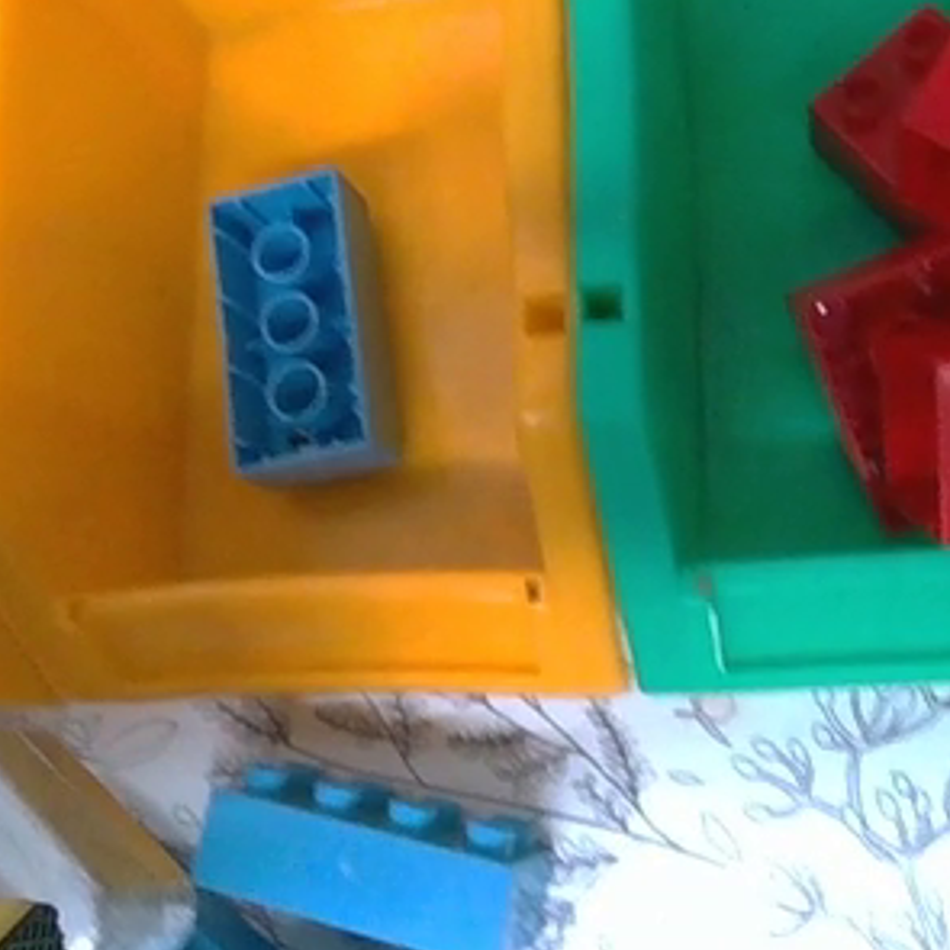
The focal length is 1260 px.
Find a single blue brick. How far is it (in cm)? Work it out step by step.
Position in the image: (294, 326)
Edge pixels: (276, 182), (318, 478)
Size in pixels = √((318 - 276)² + (478 - 182)²) = 299 px
Actual size ≈ 6.6 cm
Depth = focal length · actual size / size in pixels = 1260 · 6.6 / 299 = 27.8 cm
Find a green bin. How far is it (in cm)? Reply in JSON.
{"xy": [706, 185], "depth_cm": 27.2}
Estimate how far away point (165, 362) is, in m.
0.288
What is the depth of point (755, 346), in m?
0.262
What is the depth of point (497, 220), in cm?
28.5
